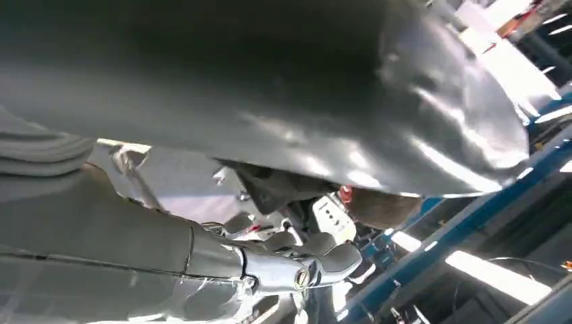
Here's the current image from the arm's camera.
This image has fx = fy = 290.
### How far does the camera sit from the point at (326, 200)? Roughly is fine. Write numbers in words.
seven feet

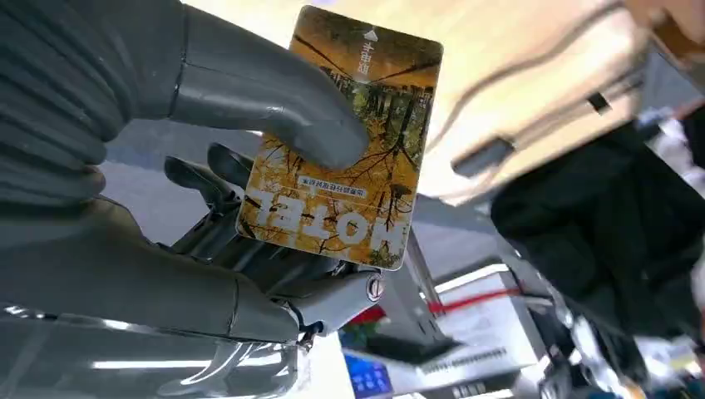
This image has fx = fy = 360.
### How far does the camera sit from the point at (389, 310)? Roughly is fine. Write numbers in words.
five feet

